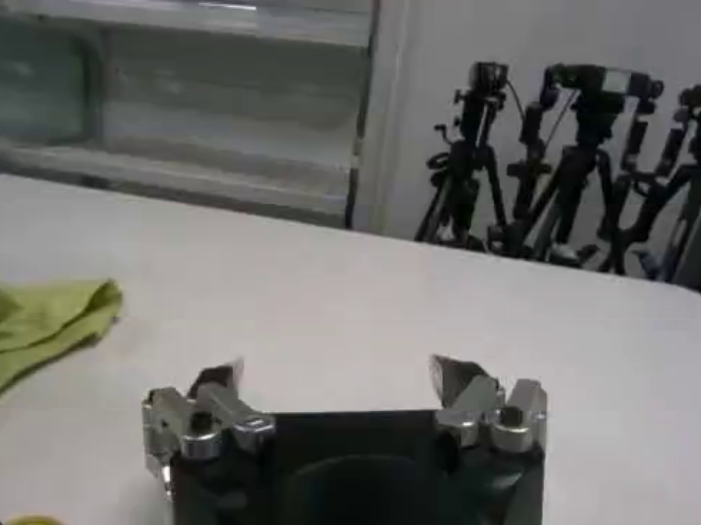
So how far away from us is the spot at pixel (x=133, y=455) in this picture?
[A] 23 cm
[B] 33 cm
A
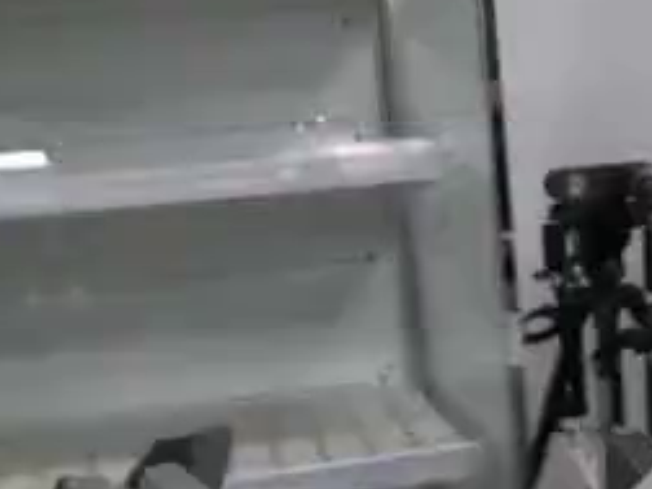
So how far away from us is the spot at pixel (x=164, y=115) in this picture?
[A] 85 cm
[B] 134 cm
B
